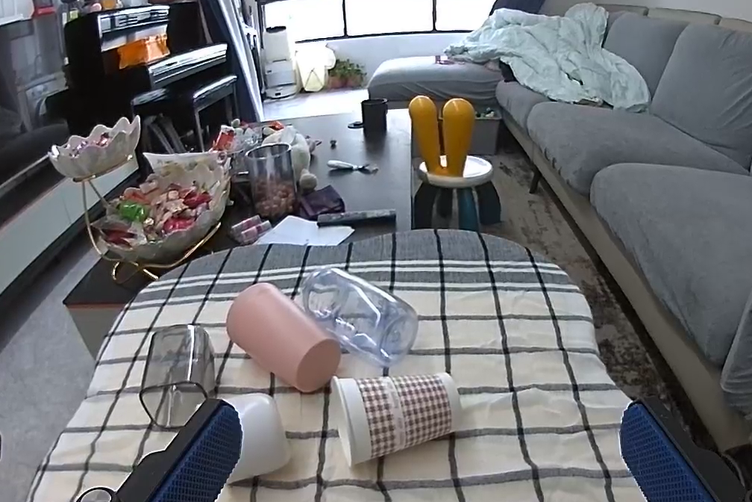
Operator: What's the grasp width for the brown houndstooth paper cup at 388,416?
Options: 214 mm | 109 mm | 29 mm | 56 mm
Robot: 56 mm
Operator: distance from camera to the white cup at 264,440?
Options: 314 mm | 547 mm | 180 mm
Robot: 314 mm
